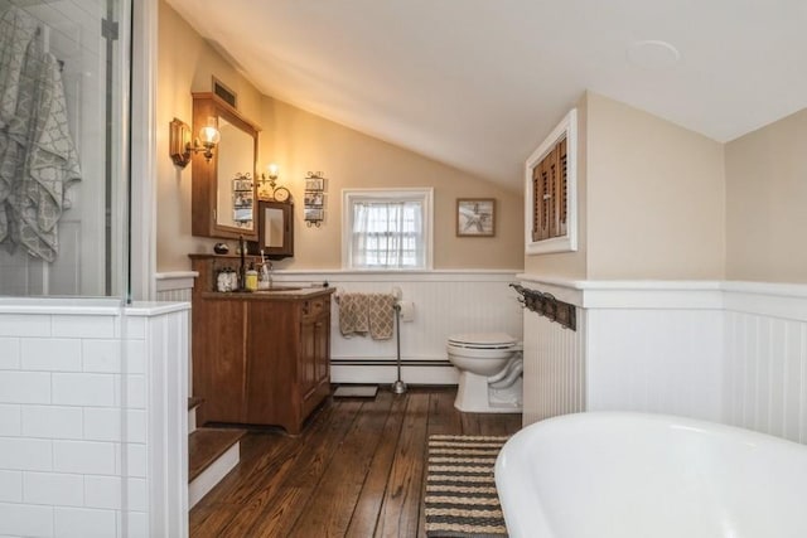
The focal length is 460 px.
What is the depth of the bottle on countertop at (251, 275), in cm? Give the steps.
Edges: (251, 262), (251, 291)
Physical size ≈ 19.1 cm
Size in the image = 291 - 262 = 29 px
Distance from the camera = focal length * physical size / size in the image = 460 * 19.1 / 29 = 303.0 cm
